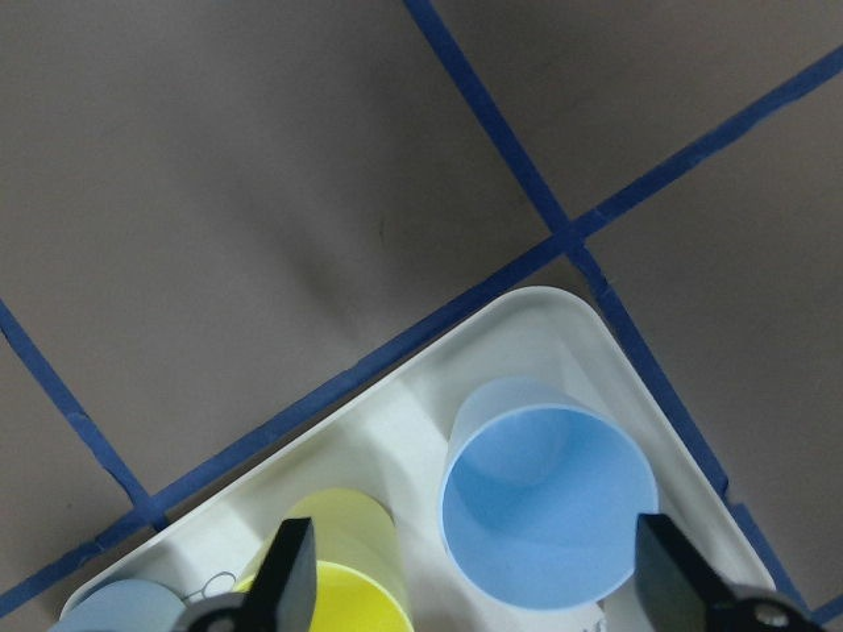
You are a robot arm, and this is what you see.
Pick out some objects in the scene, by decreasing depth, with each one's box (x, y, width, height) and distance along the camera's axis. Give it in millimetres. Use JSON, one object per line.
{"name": "white plastic tray", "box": [65, 287, 708, 345], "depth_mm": 292}
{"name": "light blue plastic cup", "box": [440, 378, 217, 232], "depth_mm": 282}
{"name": "yellow plastic cup", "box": [234, 488, 178, 144], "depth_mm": 274}

